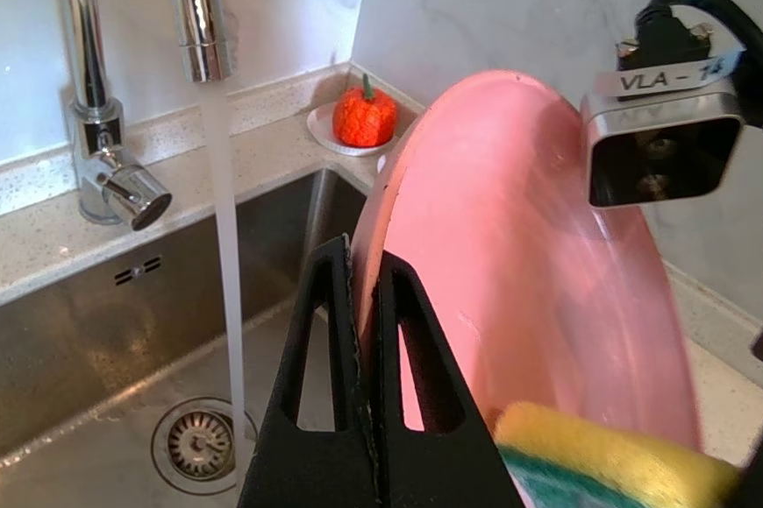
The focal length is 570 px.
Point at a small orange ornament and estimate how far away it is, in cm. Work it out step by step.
Pixel: (366, 106)
Opposite edges: (342, 142), (387, 94)
Span in pixels = sqrt((387 - 342)^2 + (142 - 94)^2) = 66 px
Real span ≈ 7.6 cm
Depth = focal length * real span / span in pixels = 570 * 7.6 / 66 = 65.6 cm
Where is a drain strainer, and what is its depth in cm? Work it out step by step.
Pixel: (190, 441)
Opposite edges: (191, 400), (194, 494)
Span in pixels = sqrt((194 - 191)^2 + (494 - 400)^2) = 94 px
Real span ≈ 11.4 cm
Depth = focal length * real span / span in pixels = 570 * 11.4 / 94 = 69.1 cm
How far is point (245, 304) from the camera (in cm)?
75.5
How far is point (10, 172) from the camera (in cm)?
52.4
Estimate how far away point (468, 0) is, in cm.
59.2
